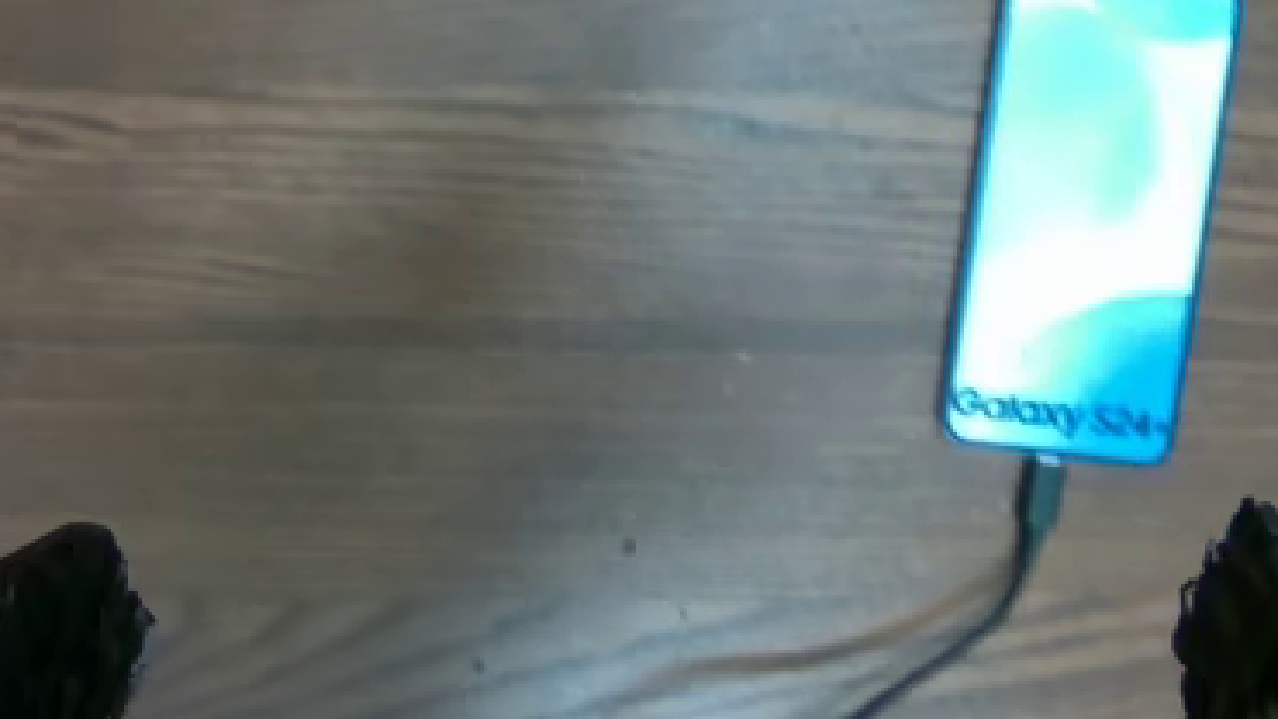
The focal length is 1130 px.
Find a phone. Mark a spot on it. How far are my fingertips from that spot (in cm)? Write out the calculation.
Where the fingertips would meet: at (672, 592), depth: about 9.5 cm
Phone: at (1120, 32), depth: about 35.4 cm
Forward = object depth - fingertip depth = 35.4 - 9.5 = 25.9 cm
Right of the fingertips: about 13.9 cm
Down from the fingertips: about -8.5 cm
Total distance = sqrt(forward^2 + right^2 + down^2) = sqrt(25.9^2 + 13.9^2 + (-8.5)^2) = 30.6 cm
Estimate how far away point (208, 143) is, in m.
0.350
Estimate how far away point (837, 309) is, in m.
0.362
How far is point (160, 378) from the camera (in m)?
0.352
